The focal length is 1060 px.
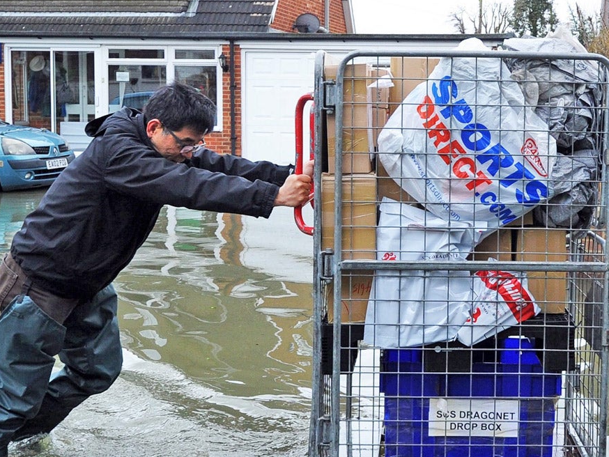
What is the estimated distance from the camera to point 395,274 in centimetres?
384

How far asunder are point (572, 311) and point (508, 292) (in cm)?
33

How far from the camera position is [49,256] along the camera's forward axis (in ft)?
14.1

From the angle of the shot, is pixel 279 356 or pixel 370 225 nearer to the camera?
pixel 370 225

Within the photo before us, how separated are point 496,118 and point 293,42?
15233 mm

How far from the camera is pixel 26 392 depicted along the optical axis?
438cm

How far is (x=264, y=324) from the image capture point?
7.15m

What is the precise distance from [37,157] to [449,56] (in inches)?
460

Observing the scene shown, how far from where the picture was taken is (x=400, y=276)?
12.6 ft

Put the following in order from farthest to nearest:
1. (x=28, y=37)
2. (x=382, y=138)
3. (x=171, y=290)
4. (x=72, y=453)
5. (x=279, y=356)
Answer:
(x=28, y=37), (x=171, y=290), (x=279, y=356), (x=72, y=453), (x=382, y=138)

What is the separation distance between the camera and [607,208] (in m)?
3.65

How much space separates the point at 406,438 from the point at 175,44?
16096 millimetres

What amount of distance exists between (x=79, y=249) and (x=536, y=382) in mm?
1835

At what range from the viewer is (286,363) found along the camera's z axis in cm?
620

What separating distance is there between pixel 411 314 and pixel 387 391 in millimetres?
351

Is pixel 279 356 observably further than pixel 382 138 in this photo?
Yes

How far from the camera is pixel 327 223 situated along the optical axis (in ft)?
12.8

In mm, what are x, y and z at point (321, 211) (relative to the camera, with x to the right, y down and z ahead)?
(63, -61, 3813)

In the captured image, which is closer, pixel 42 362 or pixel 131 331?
pixel 42 362

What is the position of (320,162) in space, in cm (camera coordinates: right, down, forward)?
(6, -24, 384)

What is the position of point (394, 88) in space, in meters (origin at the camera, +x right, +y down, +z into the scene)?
(0.32, -0.50, 3.80)

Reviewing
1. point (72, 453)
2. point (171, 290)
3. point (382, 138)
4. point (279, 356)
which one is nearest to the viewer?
point (382, 138)

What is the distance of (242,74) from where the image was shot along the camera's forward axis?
19145mm
